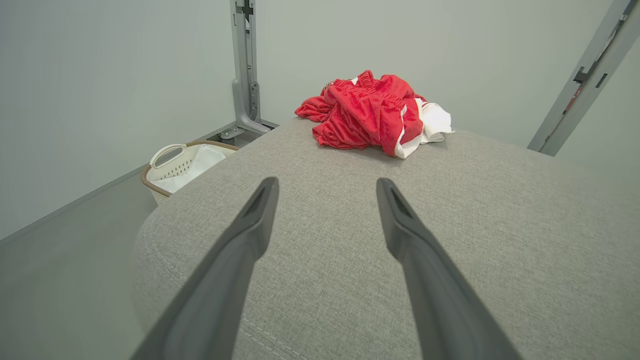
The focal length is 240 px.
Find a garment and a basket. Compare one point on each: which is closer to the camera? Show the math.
Garment: pixel (370, 110), depth ≈ 32.1 cm
Basket: pixel (176, 165), depth ≈ 69.4 cm
Comparison: 32.1 < 69.4
Answer: garment
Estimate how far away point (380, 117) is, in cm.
31.3
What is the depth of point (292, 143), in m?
0.36
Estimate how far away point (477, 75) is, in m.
0.66
